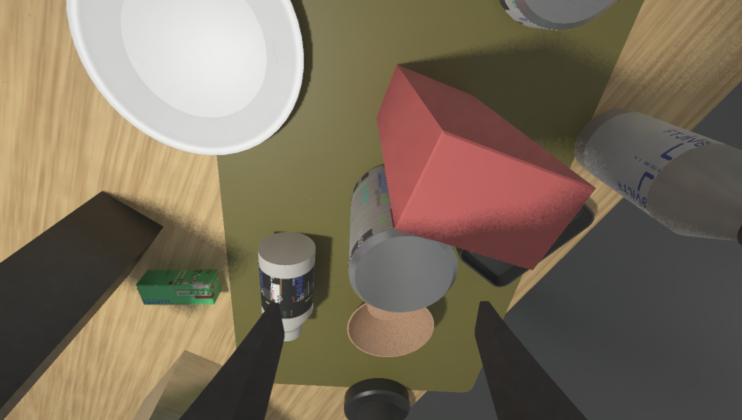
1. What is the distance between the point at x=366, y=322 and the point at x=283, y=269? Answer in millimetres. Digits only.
138
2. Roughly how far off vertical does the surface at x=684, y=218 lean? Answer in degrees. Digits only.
28
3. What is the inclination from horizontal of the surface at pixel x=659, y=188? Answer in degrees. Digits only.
90
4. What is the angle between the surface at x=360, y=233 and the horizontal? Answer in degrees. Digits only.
90
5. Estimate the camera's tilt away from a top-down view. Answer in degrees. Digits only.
30
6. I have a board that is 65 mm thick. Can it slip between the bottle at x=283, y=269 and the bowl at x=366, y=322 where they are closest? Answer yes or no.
no
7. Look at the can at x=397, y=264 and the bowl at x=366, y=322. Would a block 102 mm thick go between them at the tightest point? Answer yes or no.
no
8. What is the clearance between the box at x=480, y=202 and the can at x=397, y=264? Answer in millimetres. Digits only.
30
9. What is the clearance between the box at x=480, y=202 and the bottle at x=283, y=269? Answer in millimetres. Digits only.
129
